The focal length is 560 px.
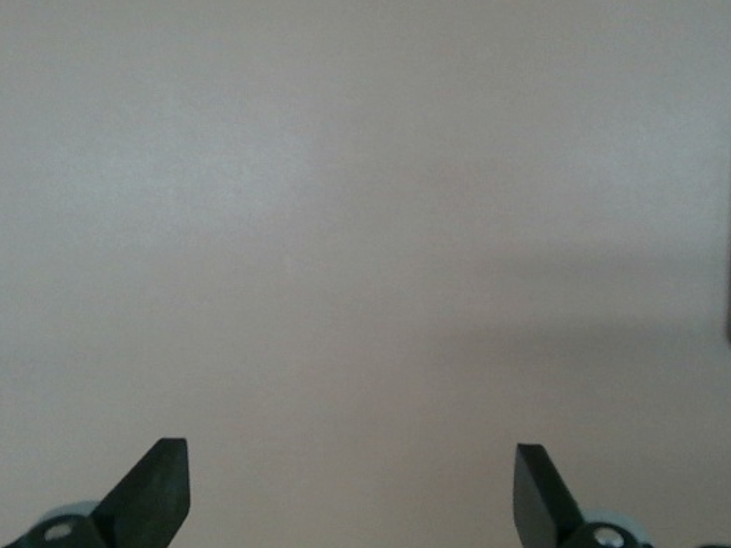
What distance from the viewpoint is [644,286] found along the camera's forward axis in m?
0.567

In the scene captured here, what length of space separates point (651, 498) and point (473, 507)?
0.195 m

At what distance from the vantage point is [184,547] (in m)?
0.615

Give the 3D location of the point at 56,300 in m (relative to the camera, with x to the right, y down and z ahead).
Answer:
(-0.325, 0.028, 0.591)

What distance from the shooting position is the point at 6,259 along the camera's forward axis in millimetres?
589

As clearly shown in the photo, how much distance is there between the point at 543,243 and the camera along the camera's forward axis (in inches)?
22.29

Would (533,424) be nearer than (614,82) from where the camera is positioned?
No

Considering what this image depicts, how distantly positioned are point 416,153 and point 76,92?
0.352 metres

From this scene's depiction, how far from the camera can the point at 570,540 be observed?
0.358ft

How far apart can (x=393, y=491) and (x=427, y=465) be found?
4.7 cm

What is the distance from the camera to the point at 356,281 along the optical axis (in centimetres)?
57.8

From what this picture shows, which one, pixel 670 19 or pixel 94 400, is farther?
pixel 94 400

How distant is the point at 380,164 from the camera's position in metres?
0.565

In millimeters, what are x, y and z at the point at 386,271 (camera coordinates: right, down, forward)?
(22, -2, 576)

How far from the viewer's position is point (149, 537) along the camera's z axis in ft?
0.430

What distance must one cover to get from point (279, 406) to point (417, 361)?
15.5 centimetres

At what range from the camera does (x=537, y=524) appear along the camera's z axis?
0.125 metres

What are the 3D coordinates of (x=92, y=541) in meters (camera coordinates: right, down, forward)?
(-0.053, 0.052, 0.109)

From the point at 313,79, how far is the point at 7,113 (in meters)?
0.315

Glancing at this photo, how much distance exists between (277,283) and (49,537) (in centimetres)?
47.6
